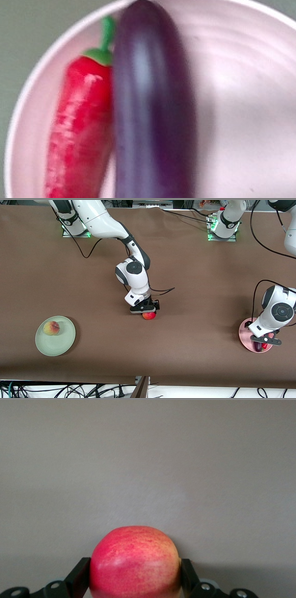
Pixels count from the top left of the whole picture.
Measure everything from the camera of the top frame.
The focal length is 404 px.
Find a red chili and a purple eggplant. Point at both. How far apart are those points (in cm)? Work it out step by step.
Red chili: at (75, 173), depth ≈ 20.6 cm
Purple eggplant: at (151, 193), depth ≈ 17.7 cm
Offset across the image ≈ 4.2 cm
Depth offset = 20.6 - 17.7 = 2.9 cm
Straight-line distance = sqrt(offset across the image^2 + depth offset^2) = sqrt(4.2^2 + 2.9^2) = 5.1 cm
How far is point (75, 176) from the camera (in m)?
0.207
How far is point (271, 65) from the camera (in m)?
0.189
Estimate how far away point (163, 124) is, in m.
0.174
